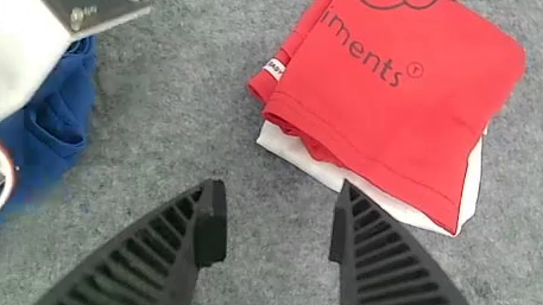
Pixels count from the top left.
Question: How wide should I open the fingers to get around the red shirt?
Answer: About 16.9 centimetres.

